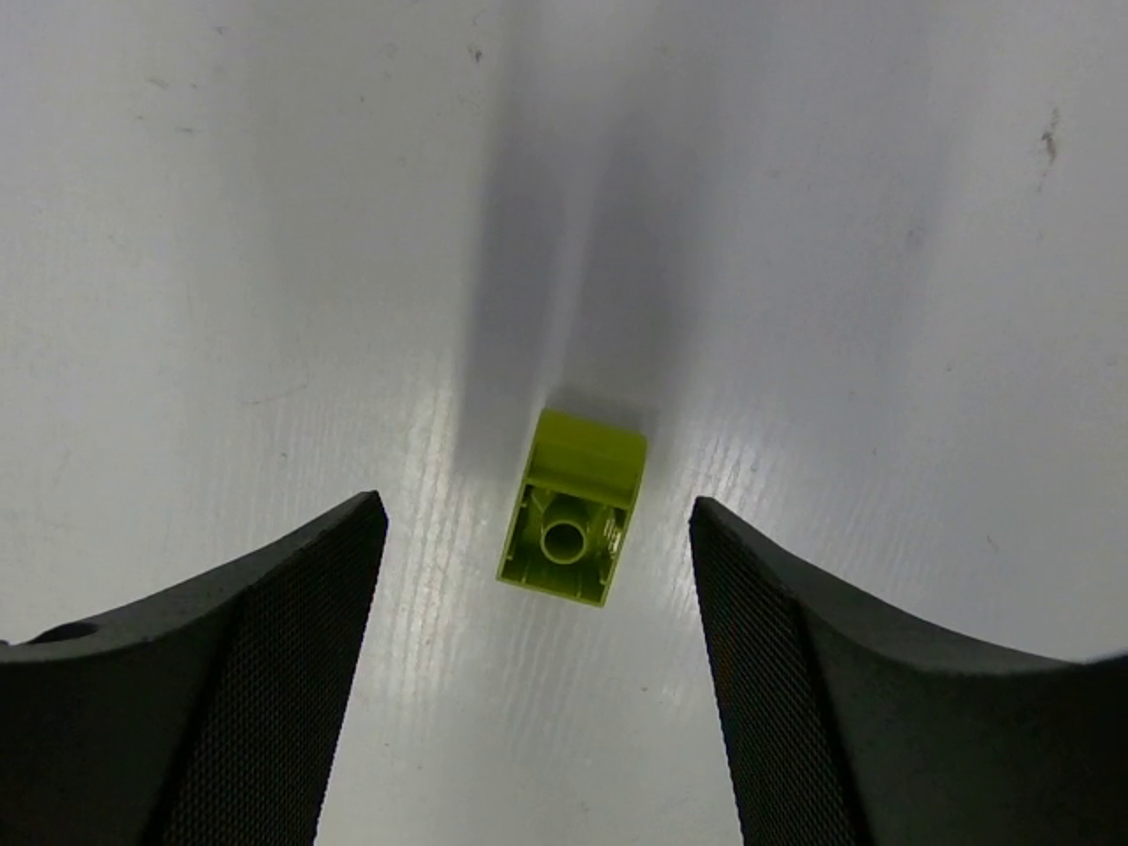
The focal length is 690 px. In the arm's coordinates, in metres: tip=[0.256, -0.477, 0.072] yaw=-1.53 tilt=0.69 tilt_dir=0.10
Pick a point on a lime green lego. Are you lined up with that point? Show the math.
Lime green lego: at (573, 508)
Spot straight below the gripper: (547, 468)
Error right in the picture ~ 0.008 m
Error up in the picture ~ -0.012 m
Picture right, in the arm's axes = (cos(yaw), sin(yaw)) = (cos(-1.53), sin(-1.53)) = (0.041, -0.999)
Picture up, in the arm's axes = (-sin(yaw), cos(yaw)) = (0.999, 0.041)
Move = error right * picture right + error up * picture up = 0.008 * (0.041, -0.999) + (-0.012) * (0.999, 0.041) = (-0.012, -0.008) m
Target = tip + move = (0.256, -0.477) + (-0.012, -0.008) = (0.244, -0.485) m
Length of the move = sqrt((-0.012)**2 + (-0.008)**2) = 0.014 m
Lined up (within 0.02 m)? 0.014 < 0.02, so yes
